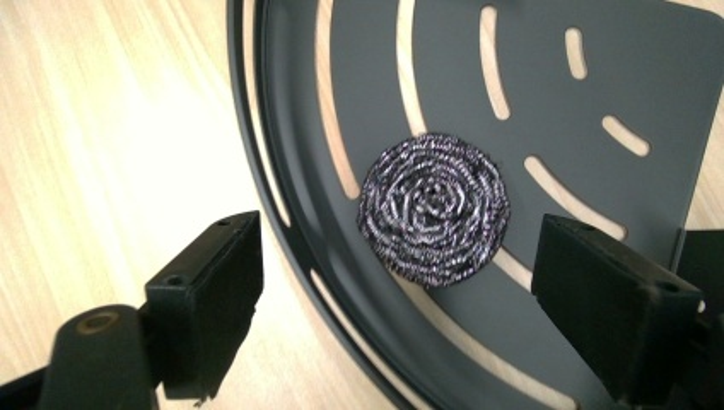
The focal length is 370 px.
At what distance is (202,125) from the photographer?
185mm

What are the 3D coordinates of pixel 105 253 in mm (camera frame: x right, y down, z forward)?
(-129, 24, 185)

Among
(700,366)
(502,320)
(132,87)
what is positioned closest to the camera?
(700,366)

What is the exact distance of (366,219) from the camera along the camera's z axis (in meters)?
0.14

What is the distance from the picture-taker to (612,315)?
0.07m

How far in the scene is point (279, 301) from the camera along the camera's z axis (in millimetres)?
178

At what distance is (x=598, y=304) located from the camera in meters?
0.07

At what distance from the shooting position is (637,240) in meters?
0.17

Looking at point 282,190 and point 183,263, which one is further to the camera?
point 282,190

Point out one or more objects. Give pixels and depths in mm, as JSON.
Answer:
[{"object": "steel wool scourer", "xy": [434, 207], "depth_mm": 135}]

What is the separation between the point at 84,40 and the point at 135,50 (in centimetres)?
2.9

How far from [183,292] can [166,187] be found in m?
0.14

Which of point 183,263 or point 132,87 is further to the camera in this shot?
point 132,87

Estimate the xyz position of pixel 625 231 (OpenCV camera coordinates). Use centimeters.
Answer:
(12.1, 1.2, 16.7)

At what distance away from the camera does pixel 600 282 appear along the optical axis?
0.241ft

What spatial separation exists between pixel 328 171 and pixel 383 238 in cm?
5.3

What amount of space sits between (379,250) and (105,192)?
5.77 inches

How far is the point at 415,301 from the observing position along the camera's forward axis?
17.2cm
